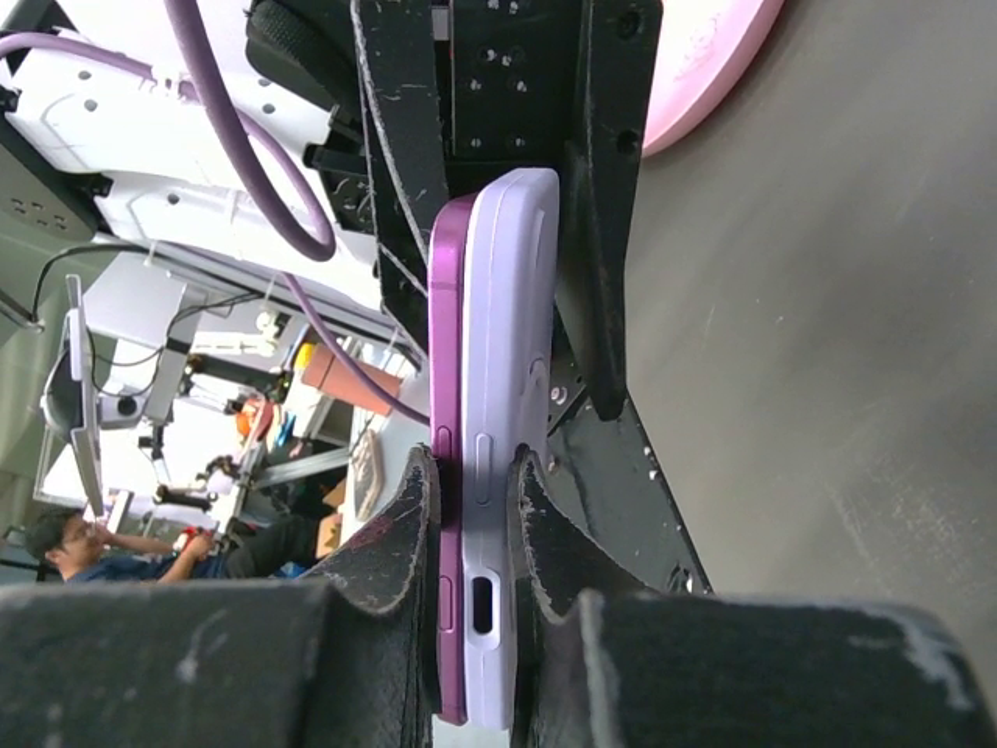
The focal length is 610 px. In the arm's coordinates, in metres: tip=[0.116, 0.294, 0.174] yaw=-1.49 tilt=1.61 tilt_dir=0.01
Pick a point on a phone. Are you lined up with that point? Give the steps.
Phone: at (510, 257)
Going straight down, the gripper lands at: (894, 606)
Offset right in the image: about 0.044 m (as if seen from straight overhead; perspective puts the point's pixel left of the landing spot)
Offset up in the image: about 0.016 m
Image right, in the arm's axes = (cos(yaw), sin(yaw)) = (cos(-1.49), sin(-1.49)) = (0.081, -0.997)
Image up, in the arm's axes = (-sin(yaw), cos(yaw)) = (0.997, 0.081)
Move = offset right * image right + offset up * image up = 0.044 * (0.081, -0.997) + 0.016 * (0.997, 0.081) = (0.020, -0.043) m
Target = tip + move = (0.116, 0.294) + (0.020, -0.043) = (0.136, 0.251) m
Length of the move = sqrt(0.020^2 + (-0.043)^2) = 0.047 m
Lined up (within 0.02 m)? 0.047 >= 0.02, so no
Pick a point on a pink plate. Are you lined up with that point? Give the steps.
Pink plate: at (711, 38)
Going straight down, the gripper lands at: (894, 606)
Offset right in the image: about 0.069 m (as if seen from straight overhead; perspective puts the point's pixel left of the landing spot)
Offset up in the image: about 0.386 m
Image right, in the arm's axes = (cos(yaw), sin(yaw)) = (cos(-1.49), sin(-1.49)) = (0.081, -0.997)
Image up, in the arm's axes = (-sin(yaw), cos(yaw)) = (0.997, 0.081)
Move = offset right * image right + offset up * image up = 0.069 * (0.081, -0.997) + 0.386 * (0.997, 0.081) = (0.390, -0.038) m
Target = tip + move = (0.116, 0.294) + (0.390, -0.038) = (0.506, 0.256) m
Length of the move = sqrt(0.390^2 + (-0.038)^2) = 0.392 m
Lined up (within 0.02 m)? 0.392 >= 0.02, so no
